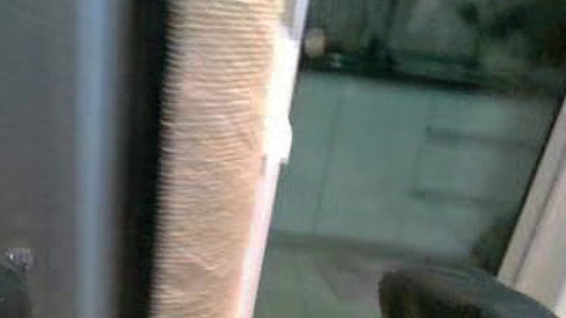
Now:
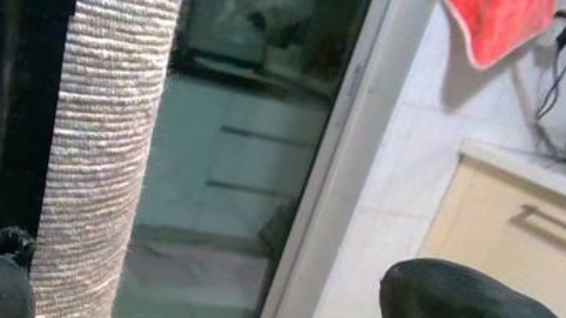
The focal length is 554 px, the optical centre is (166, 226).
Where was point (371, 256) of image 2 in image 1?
out of view
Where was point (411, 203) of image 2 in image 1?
out of view
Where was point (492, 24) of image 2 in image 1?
out of view
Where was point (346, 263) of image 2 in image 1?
out of view
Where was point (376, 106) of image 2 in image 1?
out of view
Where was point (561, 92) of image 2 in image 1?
out of view
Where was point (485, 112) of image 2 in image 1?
out of view
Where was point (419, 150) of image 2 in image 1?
out of view
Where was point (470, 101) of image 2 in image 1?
out of view
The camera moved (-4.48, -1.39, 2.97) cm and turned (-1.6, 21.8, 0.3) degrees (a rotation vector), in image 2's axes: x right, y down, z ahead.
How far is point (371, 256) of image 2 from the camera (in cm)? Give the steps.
In image 1: out of view, so can't triangulate
Depth ≈ 123.2 cm
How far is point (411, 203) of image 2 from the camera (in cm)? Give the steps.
In image 1: out of view, so can't triangulate
Depth ≈ 117.0 cm
